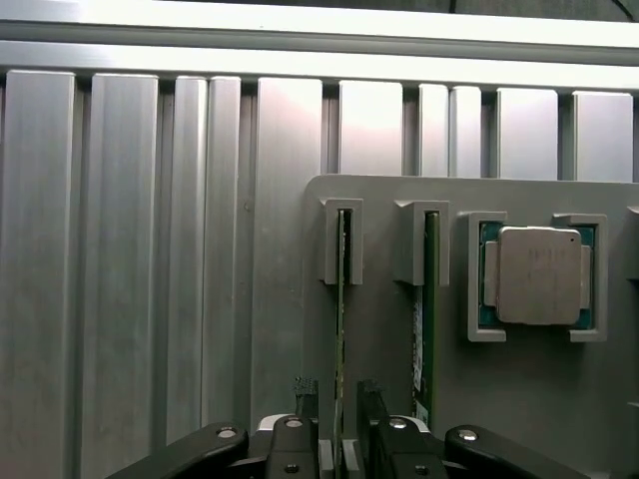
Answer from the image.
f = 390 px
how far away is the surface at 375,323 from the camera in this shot about 18.3 cm
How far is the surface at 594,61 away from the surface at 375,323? about 17.6 cm
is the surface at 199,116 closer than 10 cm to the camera no
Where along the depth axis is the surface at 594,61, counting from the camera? about 20.1 cm
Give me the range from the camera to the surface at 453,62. about 19.6 cm
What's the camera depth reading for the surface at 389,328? about 18.3 cm
